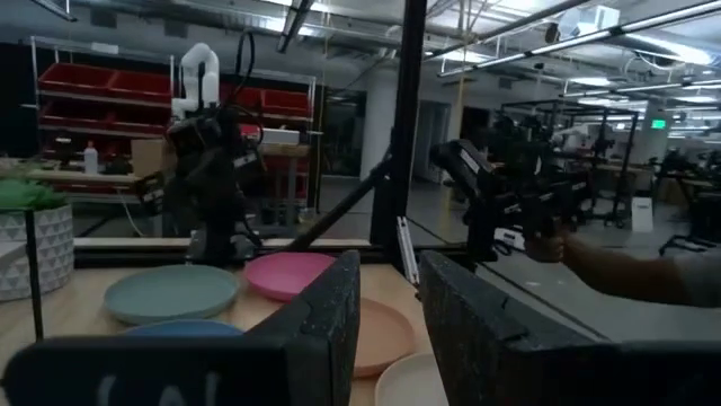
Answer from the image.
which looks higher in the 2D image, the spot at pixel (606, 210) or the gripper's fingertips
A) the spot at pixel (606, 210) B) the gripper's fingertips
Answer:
A)
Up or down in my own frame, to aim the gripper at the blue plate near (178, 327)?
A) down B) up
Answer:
A)
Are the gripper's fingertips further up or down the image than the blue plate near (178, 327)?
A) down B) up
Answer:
B)
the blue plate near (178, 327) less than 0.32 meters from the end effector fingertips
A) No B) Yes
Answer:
A)
